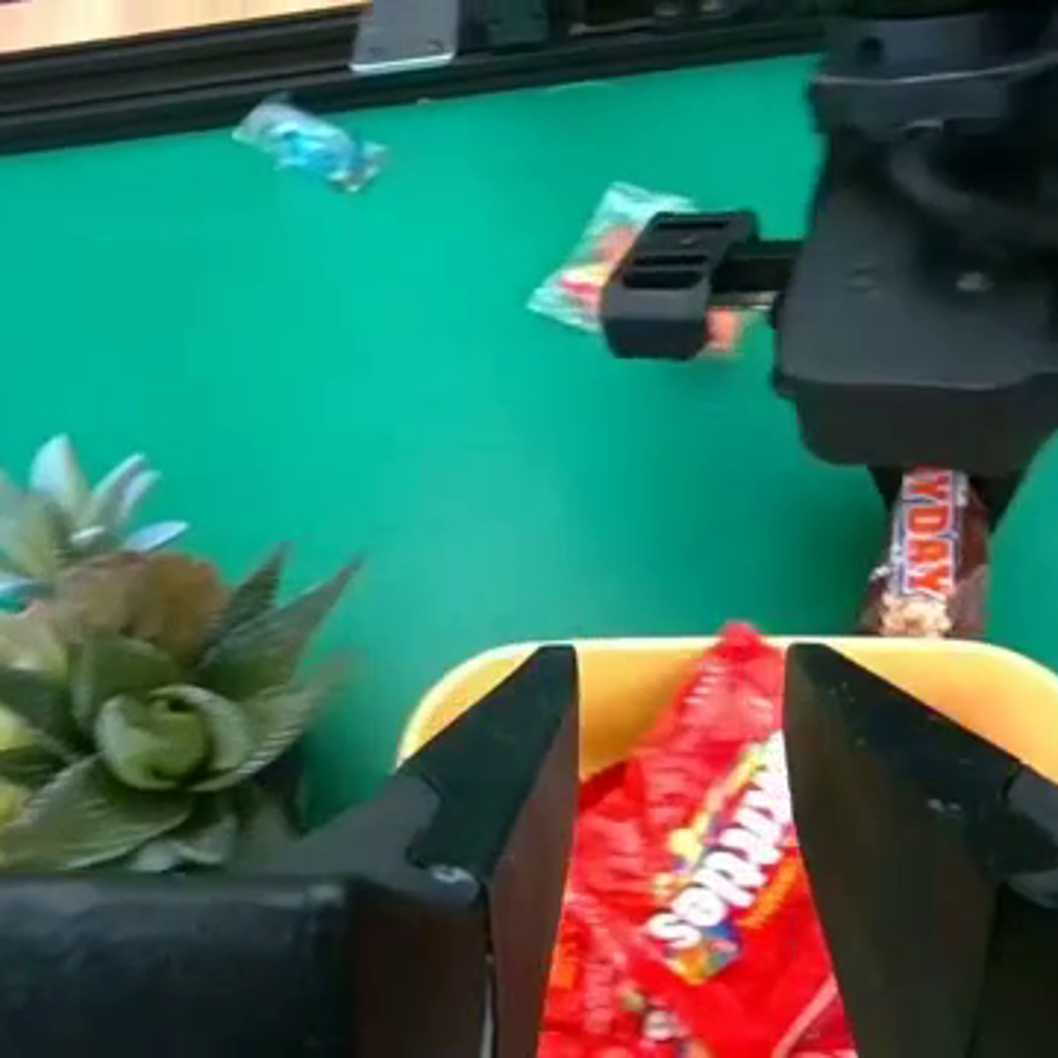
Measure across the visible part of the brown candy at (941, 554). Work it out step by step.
True size ≈ 2.7 cm
Endpoints: (888, 550), (985, 558)
Size in the image = √((985 − 888)² + (558 − 550)²) = 97 px
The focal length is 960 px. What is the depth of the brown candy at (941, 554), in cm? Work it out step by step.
Depth = focal length × true size / size in the image = 960 × 2.7 / 97 = 26.7 cm
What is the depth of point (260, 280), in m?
0.411
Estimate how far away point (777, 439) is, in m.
0.331
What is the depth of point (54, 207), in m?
0.464
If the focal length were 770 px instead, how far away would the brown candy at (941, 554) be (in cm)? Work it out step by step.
Depth = focal length × true size / size in the image = 770 × 2.7 / 97 = 21.4 cm
